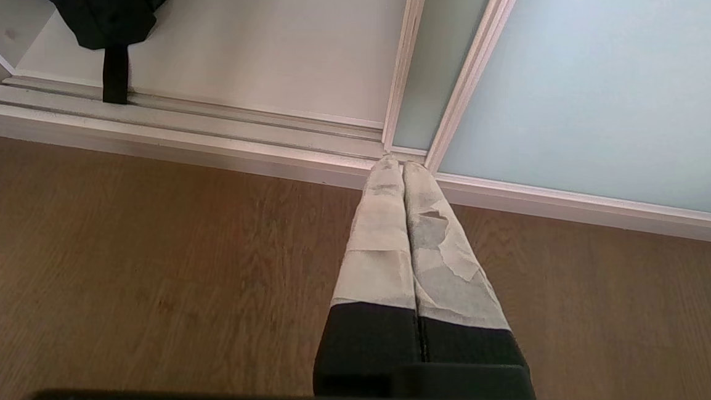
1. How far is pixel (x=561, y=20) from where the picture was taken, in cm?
39.6
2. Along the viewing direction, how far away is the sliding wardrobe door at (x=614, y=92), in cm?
47.3
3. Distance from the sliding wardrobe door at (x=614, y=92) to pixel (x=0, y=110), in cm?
97.9
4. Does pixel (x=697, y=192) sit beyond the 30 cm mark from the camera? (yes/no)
Yes
